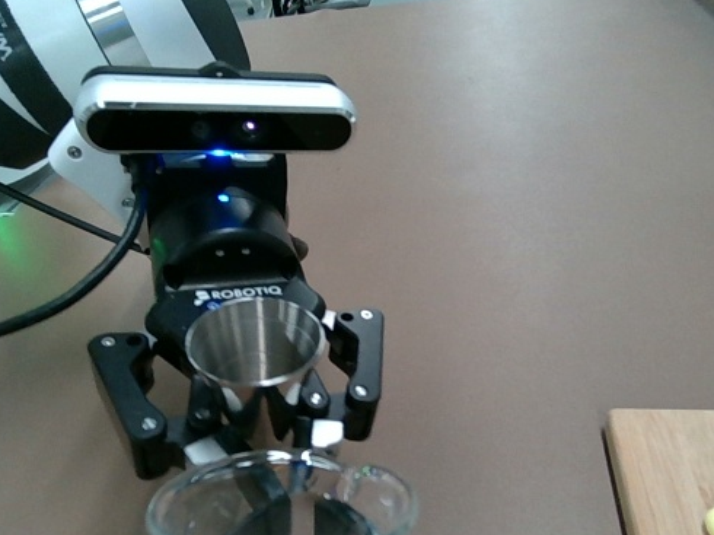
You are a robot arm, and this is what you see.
[request] What's the actual width across the steel cup?
[reply] Approx. 4.5 cm
[request] How far off is the steel cup from whoever took this picture?
[reply] Approx. 21.1 cm
